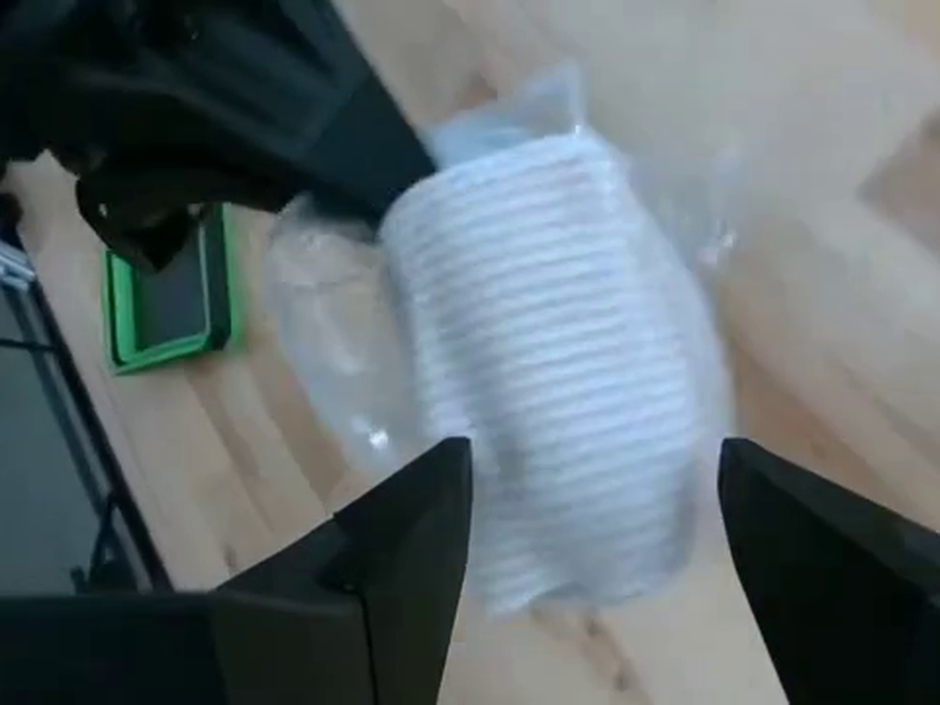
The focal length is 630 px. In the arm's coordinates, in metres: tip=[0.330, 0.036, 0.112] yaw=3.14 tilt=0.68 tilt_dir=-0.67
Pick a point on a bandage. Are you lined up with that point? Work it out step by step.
Bandage: pixel (549, 394)
Spot straight below the gripper: (626, 456)
Error right in the picture ≈ -0.013 m
Error up in the picture ≈ 0.012 m
Picture right, in the arm's axes = (cos(yaw), sin(yaw)) = (cos(3.14), sin(3.14)) = (-1.000, 0.002)
Picture up, in the arm's axes = (-sin(yaw), cos(yaw)) = (-0.002, -1.000)
Move = error right · picture right + error up · picture up = -0.013 · (-1.000, 0.002) + 0.012 · (-0.002, -1.000) = (0.013, -0.012) m
Target = tip + move = (0.330, 0.036) + (0.013, -0.012) = (0.343, 0.024) m
Distance to move = √(0.013² + (-0.012)²) = 0.018 m
Lined up (within 0.02 m)? 0.018 < 0.02, so yes
